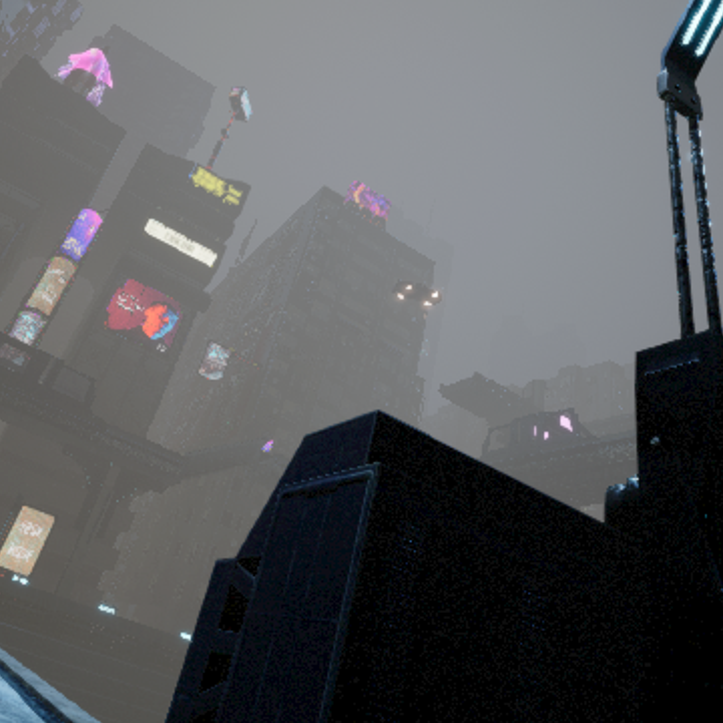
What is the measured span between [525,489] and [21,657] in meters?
41.8

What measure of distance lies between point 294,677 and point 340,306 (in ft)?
225

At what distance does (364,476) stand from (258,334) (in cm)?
6599

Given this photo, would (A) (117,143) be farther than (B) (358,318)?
No

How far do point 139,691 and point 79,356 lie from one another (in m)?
26.9

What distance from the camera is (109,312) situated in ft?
177

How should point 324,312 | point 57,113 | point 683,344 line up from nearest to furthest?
1. point 683,344
2. point 57,113
3. point 324,312

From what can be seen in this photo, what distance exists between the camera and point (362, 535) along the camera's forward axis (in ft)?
11.7

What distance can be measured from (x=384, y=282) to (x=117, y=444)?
40739mm

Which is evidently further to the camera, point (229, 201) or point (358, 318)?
point (358, 318)

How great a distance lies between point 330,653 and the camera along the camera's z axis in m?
3.36

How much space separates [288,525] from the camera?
430 cm

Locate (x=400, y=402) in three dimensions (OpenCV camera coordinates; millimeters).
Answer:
(3899, 3942, 72748)

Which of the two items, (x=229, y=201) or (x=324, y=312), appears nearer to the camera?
(x=229, y=201)

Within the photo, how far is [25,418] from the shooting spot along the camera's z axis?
42.1m

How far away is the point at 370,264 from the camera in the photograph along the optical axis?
77108mm

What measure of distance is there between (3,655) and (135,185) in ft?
195

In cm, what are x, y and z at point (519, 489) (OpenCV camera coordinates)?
(99, 78, 447)

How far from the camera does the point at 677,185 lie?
5.19 meters

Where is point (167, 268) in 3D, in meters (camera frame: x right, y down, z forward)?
(-19.40, -9.48, 61.48)

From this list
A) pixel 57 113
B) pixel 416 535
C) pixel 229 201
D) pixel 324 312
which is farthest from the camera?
pixel 324 312

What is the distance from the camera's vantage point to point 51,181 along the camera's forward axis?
5534 centimetres

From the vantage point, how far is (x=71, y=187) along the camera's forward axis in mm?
56607
